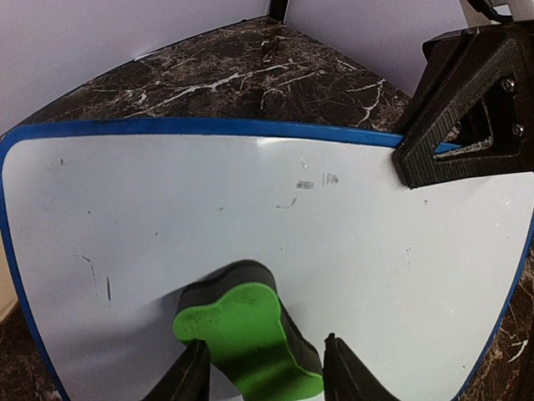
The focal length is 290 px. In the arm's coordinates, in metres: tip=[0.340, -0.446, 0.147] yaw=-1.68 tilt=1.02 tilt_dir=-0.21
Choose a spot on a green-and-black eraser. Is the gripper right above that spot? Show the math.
Green-and-black eraser: at (246, 330)
Spot straight below the gripper: (266, 353)
Offset right in the picture ≈ -0.008 m
Offset up in the picture ≈ 0.008 m
Picture right, in the arm's axes = (cos(yaw), sin(yaw)) = (cos(-1.68), sin(-1.68)) = (-0.109, -0.994)
Picture up, in the arm's axes = (-sin(yaw), cos(yaw)) = (0.994, -0.109)
Move = offset right × picture right + offset up × picture up = -0.008 × (-0.109, -0.994) + 0.008 × (0.994, -0.109) = (0.009, 0.007) m
Target = tip + move = (0.340, -0.446) + (0.009, 0.007) = (0.349, -0.439) m
Length of the move = √(0.009² + 0.007²) = 0.011 m
Lined up (within 0.02 m)? 0.011 < 0.02, so yes
